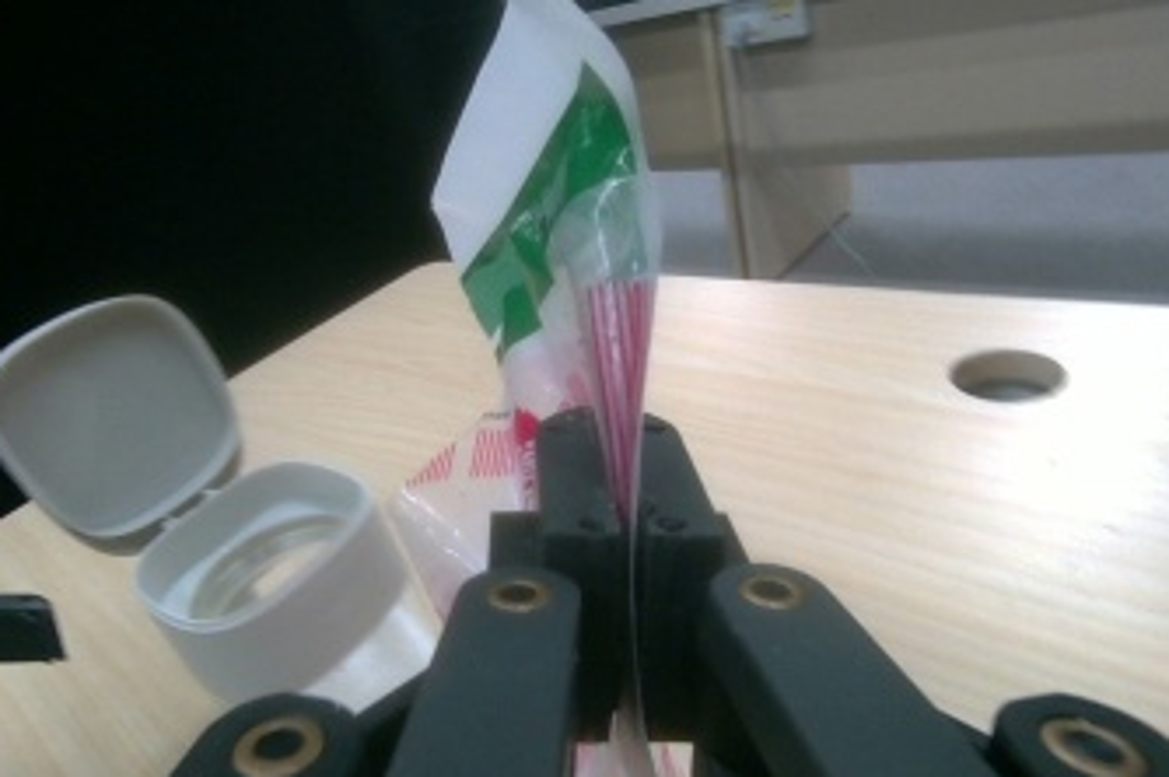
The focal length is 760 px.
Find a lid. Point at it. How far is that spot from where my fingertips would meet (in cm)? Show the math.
Where the fingertips would meet: at (587, 475), depth ~ 11.2 cm
Lid: at (103, 407), depth ~ 25.8 cm
Ahead = object depth - fingertip depth = 25.8 - 11.2 = 14.6 cm
Right of the fingertips ~ -15.3 cm
Down from the fingertips ~ -1.2 cm
Straight-line distance = sqrt(ahead**2 + right**2 + down**2) = sqrt(14.6**2 + (-15.3)**2 + (-1.2)**2) = 21.2 cm
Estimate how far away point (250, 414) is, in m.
0.576
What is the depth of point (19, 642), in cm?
25.3
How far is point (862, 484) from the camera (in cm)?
34.6
